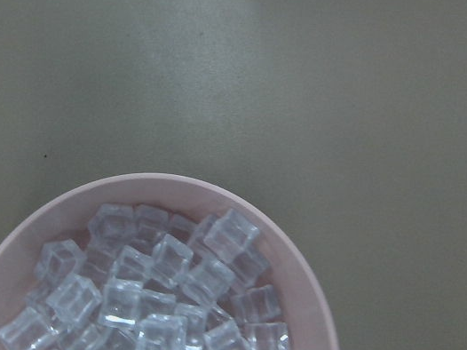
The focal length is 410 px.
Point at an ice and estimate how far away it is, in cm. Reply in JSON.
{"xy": [160, 332], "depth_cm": 23.5}
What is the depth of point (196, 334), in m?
0.239
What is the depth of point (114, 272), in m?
0.250
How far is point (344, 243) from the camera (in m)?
0.325
